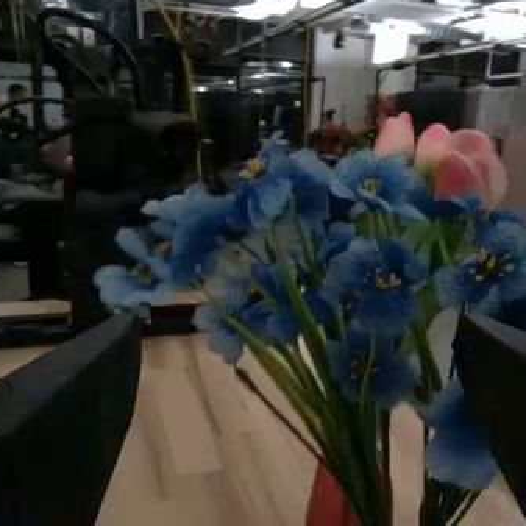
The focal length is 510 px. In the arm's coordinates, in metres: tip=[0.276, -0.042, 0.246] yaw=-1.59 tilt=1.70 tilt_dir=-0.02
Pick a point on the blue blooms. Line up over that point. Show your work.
Blue blooms: pixel (345, 278)
Going straight down, the gripper lands: below the picture
Error right in the picture: about 0.021 m
Error up in the picture: about 0.064 m
Picture right, in the arm's axes = (cos(yaw), sin(yaw)) = (cos(-1.59), sin(-1.59)) = (-0.019, -1.000)
Picture up, in the arm's axes = (-sin(yaw), cos(yaw)) = (1.000, -0.019)
Move = error right * picture right + error up * picture up = 0.021 * (-0.019, -1.000) + 0.064 * (1.000, -0.019) = (0.064, -0.022) m
Target = tip + move = (0.276, -0.042) + (0.064, -0.022) = (0.340, -0.064) m
Distance to move = sqrt(0.064^2 + (-0.022)^2) = 0.068 m
Lined up before moving (within 0.02 m)? 0.068 >= 0.02, so no
